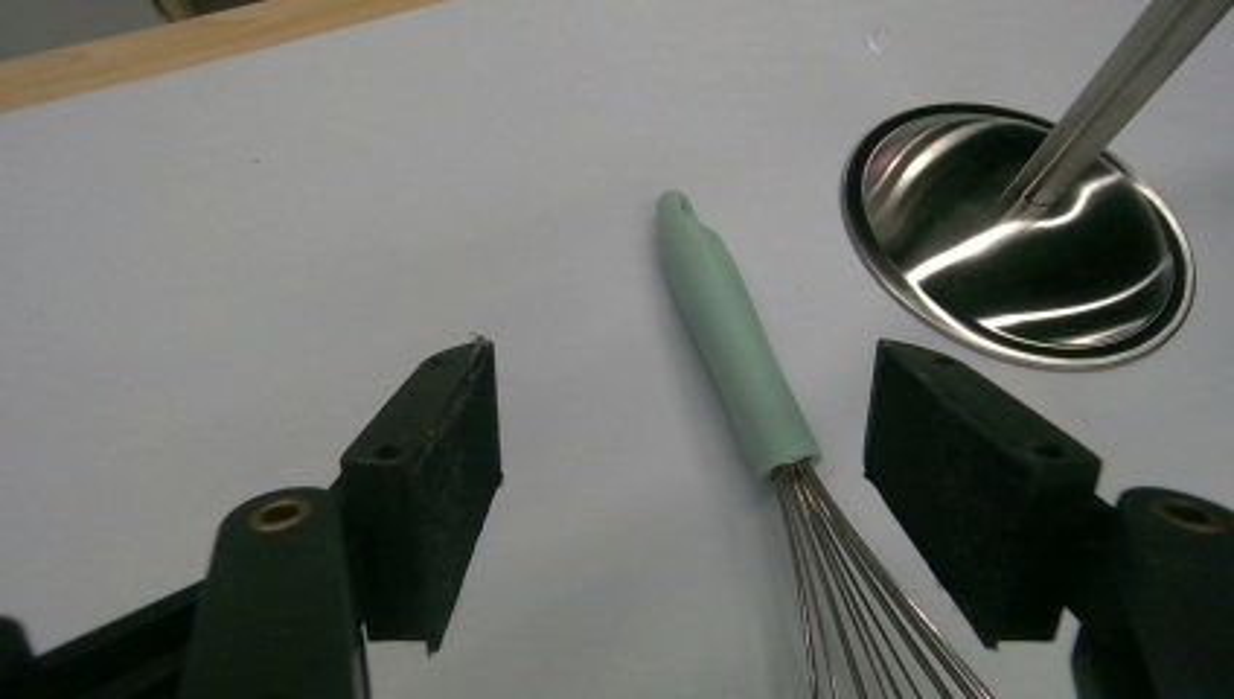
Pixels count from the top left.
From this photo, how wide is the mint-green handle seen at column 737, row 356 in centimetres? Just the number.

2.3

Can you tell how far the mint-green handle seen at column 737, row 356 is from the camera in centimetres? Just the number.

21.0

